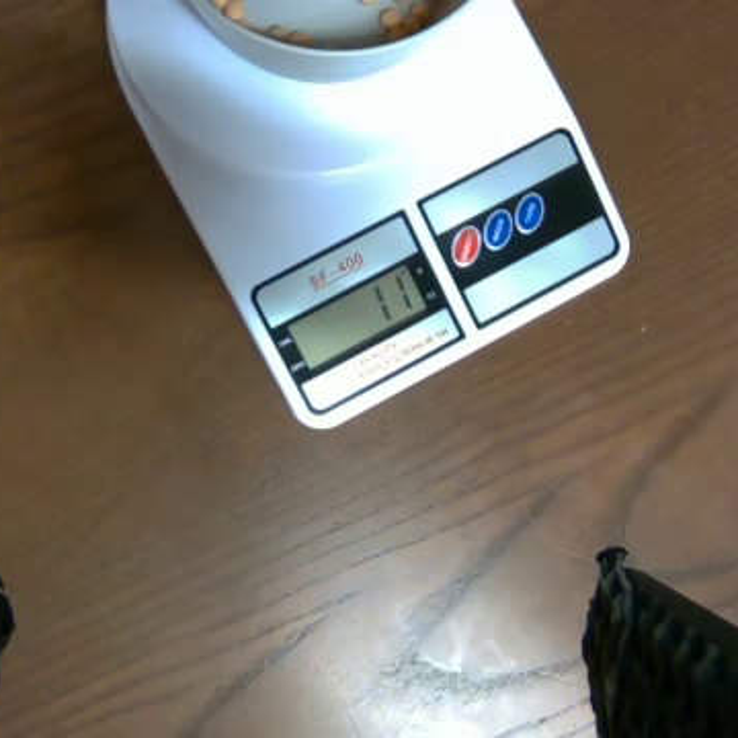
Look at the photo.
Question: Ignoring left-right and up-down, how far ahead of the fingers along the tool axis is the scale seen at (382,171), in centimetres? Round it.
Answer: ~19 centimeters

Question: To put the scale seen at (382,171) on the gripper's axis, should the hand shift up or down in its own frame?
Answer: up

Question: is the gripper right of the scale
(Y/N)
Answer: N

